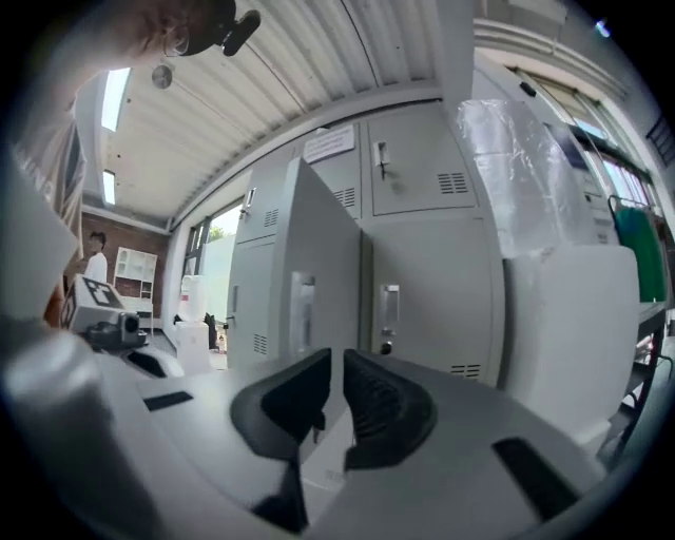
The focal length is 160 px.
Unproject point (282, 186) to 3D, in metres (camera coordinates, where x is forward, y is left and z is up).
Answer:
(0.555, 0.224, 0.328)

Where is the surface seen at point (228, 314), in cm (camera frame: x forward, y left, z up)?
(57.0, 46.4, -18.5)

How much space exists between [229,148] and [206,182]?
955 mm

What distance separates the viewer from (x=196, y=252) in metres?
2.49

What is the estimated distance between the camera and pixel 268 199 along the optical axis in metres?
0.57

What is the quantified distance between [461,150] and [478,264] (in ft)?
1.06

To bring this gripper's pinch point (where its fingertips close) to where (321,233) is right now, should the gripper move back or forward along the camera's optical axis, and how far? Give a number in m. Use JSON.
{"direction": "forward", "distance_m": 0.106}

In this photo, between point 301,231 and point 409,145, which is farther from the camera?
point 409,145

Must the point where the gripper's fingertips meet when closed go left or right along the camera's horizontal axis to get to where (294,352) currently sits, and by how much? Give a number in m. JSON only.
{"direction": "left", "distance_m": 0.041}

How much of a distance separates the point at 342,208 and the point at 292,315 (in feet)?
0.69

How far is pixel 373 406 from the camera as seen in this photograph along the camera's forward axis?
0.229 ft

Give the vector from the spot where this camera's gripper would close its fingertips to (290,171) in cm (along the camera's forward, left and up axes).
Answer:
(6.5, 5.3, 17.5)

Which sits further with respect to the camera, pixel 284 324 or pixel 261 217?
pixel 261 217

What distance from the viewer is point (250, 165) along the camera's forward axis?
1563mm

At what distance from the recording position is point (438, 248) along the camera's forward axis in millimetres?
311

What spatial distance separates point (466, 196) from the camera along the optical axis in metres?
0.30

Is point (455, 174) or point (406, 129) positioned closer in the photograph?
point (455, 174)

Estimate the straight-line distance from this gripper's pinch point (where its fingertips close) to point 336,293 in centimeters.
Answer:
14.8

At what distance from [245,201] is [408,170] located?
2.267 feet

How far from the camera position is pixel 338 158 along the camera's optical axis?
46.7 centimetres

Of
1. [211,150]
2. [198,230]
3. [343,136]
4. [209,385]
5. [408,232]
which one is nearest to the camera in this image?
[209,385]

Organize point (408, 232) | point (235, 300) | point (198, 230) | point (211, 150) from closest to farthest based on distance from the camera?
1. point (408, 232)
2. point (235, 300)
3. point (211, 150)
4. point (198, 230)

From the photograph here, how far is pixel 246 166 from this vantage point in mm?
1582

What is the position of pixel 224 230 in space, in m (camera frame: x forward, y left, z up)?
(2.148, 1.826, 0.632)

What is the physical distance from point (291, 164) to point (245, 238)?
1.749 feet

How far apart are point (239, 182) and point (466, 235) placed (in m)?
2.40

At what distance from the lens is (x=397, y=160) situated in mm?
381
